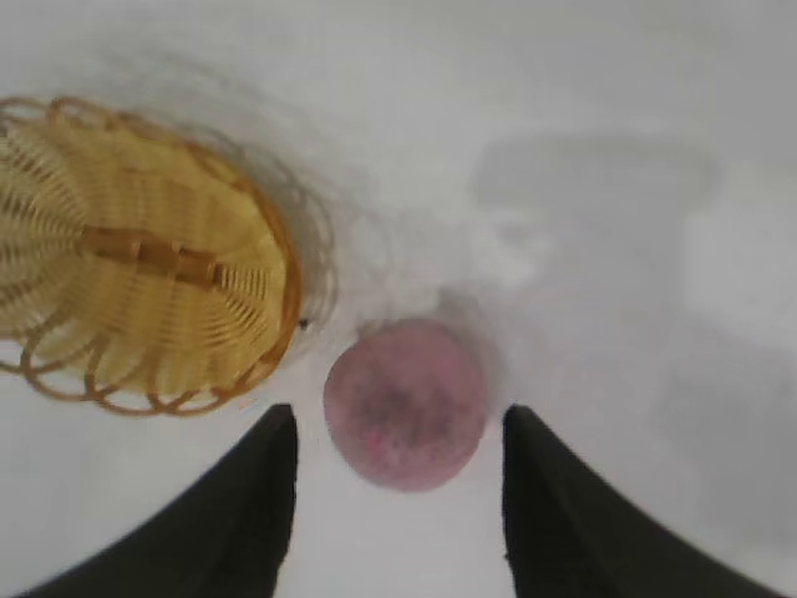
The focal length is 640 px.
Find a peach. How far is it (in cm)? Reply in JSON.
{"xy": [405, 403], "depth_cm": 21.2}
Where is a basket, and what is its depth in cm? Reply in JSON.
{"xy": [136, 262], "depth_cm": 27.7}
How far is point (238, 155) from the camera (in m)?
0.267
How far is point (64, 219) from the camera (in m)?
0.283
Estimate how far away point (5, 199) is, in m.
0.279
